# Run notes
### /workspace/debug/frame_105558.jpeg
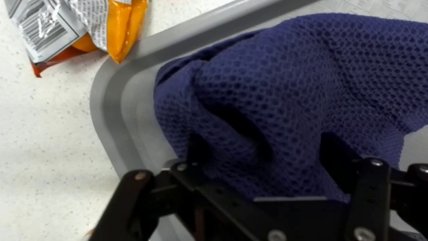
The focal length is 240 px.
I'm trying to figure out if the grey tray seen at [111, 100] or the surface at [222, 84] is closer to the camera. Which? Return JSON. {"value": "surface at [222, 84]"}
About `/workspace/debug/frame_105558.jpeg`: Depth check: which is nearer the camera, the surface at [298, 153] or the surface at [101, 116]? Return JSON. {"value": "surface at [298, 153]"}
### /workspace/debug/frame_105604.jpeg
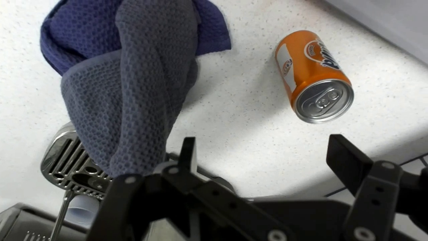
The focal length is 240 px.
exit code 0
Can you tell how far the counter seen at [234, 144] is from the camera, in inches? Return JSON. {"value_in": 16.7}
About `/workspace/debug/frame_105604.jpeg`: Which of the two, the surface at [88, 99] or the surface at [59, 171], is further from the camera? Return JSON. {"value": "surface at [59, 171]"}
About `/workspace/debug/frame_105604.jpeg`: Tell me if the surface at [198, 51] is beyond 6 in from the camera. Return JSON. {"value": true}
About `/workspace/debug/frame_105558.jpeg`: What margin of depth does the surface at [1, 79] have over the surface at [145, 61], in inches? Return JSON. {"value_in": 1.3}
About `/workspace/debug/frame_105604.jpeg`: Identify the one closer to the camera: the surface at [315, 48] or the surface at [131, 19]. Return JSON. {"value": "surface at [131, 19]"}
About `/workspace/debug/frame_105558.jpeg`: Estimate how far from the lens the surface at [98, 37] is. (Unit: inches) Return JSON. {"value_in": 6.3}
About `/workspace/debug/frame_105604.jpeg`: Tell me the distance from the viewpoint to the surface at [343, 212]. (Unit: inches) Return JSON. {"value_in": 3.4}
